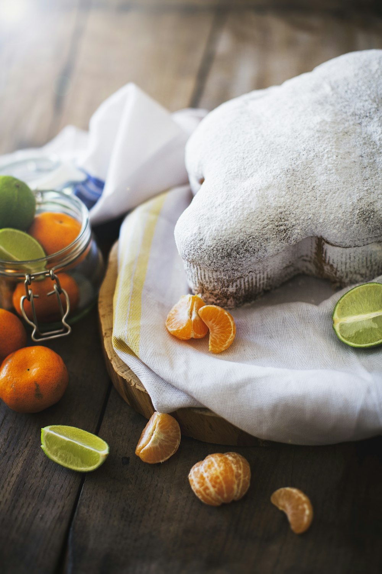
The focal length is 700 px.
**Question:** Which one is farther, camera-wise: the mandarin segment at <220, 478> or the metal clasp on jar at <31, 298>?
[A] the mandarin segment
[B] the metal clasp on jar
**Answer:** [B]

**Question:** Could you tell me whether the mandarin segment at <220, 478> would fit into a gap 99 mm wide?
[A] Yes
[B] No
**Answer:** [A]

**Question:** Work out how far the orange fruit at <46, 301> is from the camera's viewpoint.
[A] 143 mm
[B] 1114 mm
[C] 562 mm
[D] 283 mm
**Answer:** [C]

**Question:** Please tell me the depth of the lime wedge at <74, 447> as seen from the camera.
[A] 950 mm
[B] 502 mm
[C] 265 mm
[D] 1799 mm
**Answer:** [B]

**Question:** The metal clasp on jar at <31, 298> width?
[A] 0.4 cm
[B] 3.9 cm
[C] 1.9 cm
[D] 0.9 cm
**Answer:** [B]

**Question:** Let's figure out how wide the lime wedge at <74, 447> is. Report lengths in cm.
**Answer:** 2.9 cm.

